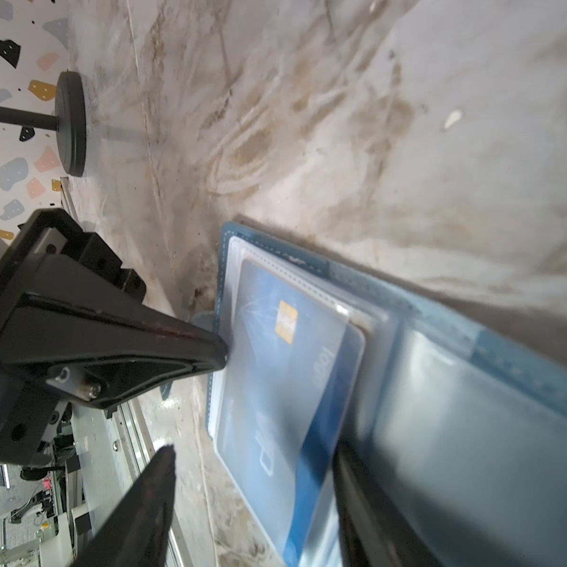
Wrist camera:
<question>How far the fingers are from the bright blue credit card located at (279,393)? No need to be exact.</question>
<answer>approx 0.02 m</answer>
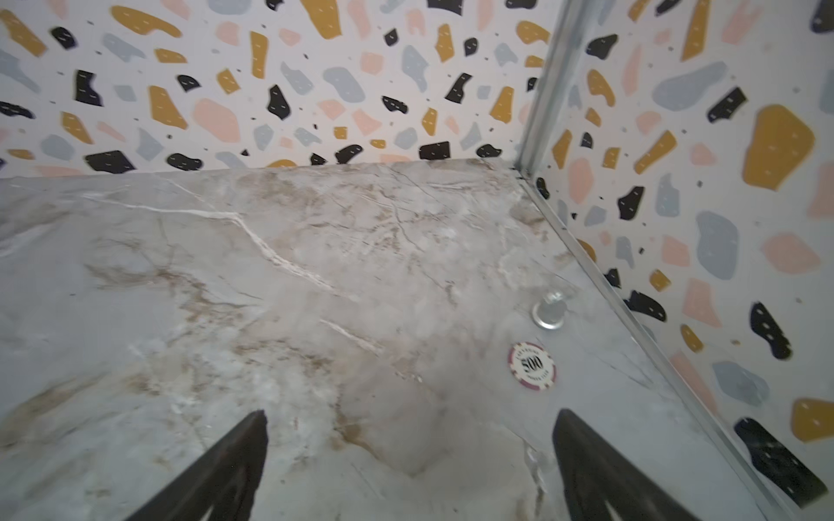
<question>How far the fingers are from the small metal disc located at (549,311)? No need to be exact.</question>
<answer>approx 0.21 m</answer>
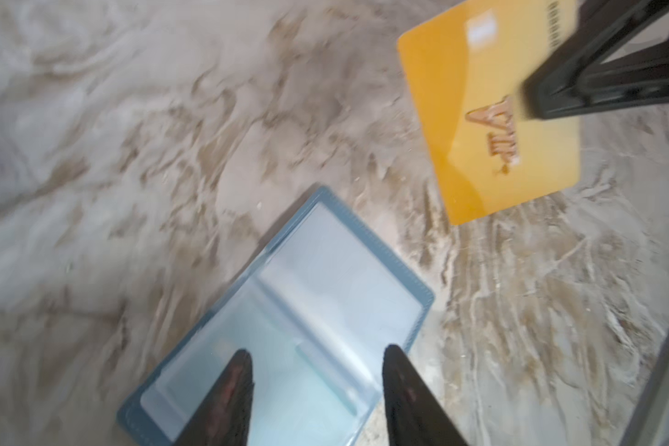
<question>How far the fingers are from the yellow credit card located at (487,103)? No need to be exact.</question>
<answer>approx 0.10 m</answer>
